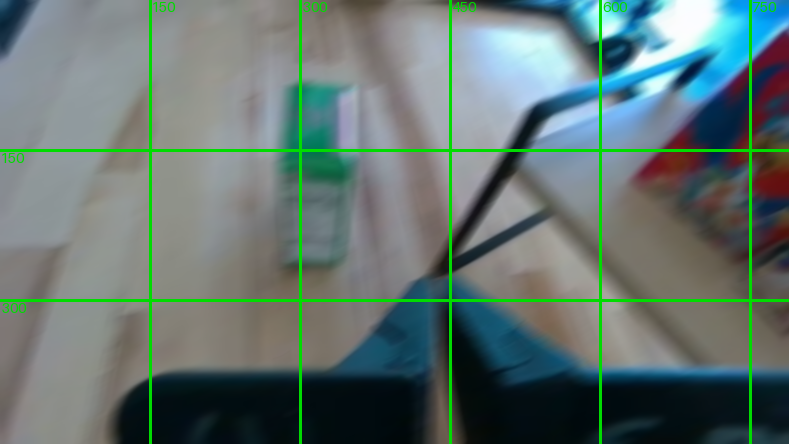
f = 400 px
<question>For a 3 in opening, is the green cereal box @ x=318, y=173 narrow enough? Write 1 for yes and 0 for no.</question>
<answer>1</answer>
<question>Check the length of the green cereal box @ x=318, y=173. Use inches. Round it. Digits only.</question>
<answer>5</answer>
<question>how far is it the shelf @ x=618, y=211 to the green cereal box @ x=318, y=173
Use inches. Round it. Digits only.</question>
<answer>7</answer>
